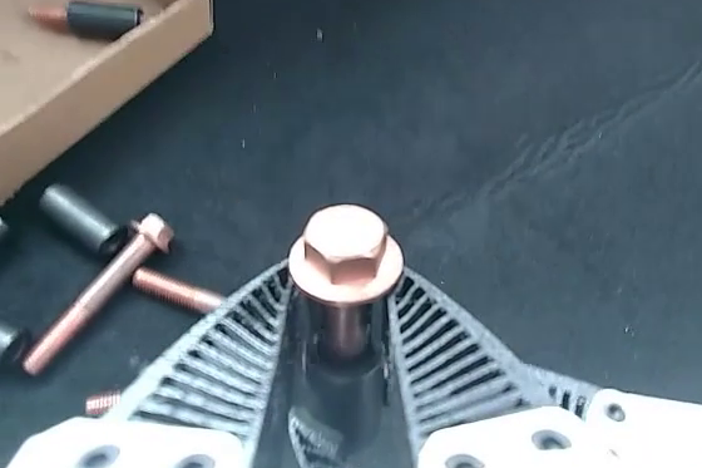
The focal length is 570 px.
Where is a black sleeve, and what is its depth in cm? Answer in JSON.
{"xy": [79, 220], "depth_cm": 23.4}
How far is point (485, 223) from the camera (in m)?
0.295
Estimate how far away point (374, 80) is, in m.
0.321
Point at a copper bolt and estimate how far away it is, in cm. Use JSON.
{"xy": [345, 251], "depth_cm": 10.9}
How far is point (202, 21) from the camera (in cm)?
29.1
